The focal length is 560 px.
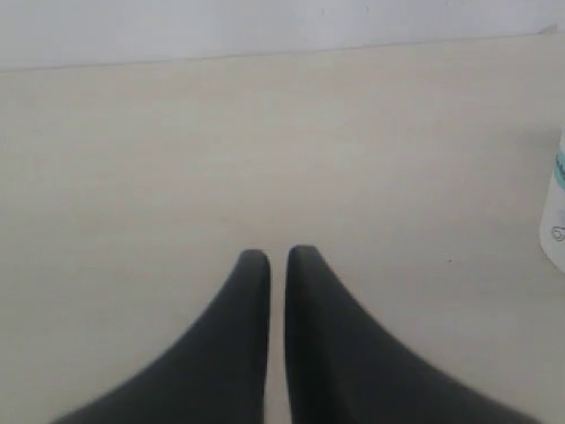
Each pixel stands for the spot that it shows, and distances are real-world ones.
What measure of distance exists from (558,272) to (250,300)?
332mm

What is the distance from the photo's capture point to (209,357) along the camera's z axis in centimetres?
7.6

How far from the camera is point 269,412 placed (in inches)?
12.05

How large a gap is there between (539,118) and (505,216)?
15.9cm

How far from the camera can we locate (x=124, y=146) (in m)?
0.523

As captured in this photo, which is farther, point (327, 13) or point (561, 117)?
point (327, 13)

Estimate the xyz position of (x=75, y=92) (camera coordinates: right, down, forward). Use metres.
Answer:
(-0.232, -0.134, 0.620)

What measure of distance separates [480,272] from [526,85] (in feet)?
0.956

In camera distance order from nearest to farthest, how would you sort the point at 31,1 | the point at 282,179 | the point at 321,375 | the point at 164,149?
the point at 321,375 < the point at 282,179 < the point at 164,149 < the point at 31,1

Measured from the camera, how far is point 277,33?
0.664 m

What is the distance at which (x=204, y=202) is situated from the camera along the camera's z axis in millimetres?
447

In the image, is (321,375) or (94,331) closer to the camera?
(321,375)

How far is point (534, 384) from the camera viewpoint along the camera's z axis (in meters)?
0.308

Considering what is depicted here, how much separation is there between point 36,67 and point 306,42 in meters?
0.330

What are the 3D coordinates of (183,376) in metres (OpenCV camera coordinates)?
(-0.012, 0.020, 0.070)

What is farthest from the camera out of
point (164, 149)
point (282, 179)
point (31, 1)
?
point (31, 1)

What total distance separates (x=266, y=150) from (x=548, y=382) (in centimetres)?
28.7

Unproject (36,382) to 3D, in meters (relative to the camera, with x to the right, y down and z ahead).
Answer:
(-0.137, 0.095, 0.324)

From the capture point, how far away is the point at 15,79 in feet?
2.156

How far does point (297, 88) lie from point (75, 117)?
0.235m

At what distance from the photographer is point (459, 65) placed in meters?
0.624

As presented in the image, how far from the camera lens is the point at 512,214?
1.365ft

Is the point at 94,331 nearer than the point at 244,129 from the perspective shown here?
Yes
